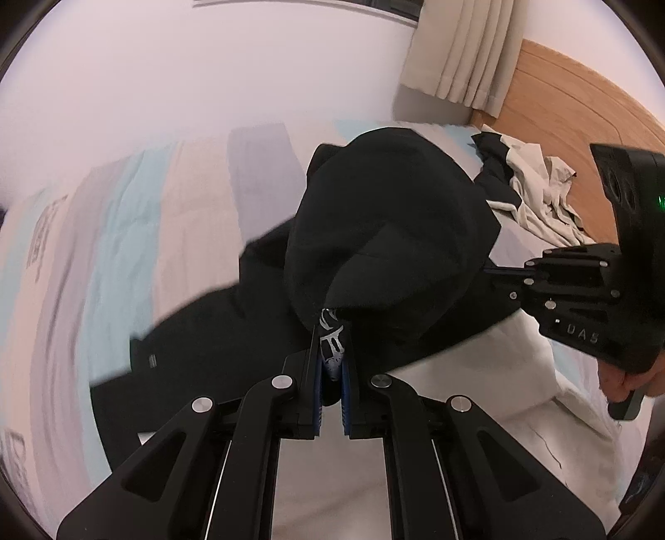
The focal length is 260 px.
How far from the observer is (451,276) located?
10.5cm

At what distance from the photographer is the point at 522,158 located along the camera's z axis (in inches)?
20.75

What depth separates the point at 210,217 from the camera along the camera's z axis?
38.7 cm

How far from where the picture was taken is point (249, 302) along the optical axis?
0.264 meters

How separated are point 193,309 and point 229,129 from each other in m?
0.512

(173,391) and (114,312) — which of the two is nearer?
(173,391)

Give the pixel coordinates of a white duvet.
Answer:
(478, 399)

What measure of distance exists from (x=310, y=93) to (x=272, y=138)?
0.713ft

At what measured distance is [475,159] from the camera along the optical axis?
0.666m

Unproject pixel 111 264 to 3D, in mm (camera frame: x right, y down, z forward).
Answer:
(-347, -12, 300)

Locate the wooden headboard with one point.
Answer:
[561, 96]

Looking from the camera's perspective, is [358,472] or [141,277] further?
[141,277]

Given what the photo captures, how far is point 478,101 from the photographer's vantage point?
66.8cm

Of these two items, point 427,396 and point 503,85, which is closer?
point 427,396

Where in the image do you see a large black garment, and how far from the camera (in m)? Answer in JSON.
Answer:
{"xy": [387, 233], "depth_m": 0.105}

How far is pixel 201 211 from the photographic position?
392mm

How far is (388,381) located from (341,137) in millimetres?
625

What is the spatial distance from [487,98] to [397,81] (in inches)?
15.22

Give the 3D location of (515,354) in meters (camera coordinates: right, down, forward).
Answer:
(0.244, 0.107, 0.258)

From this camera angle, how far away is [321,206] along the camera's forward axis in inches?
4.48
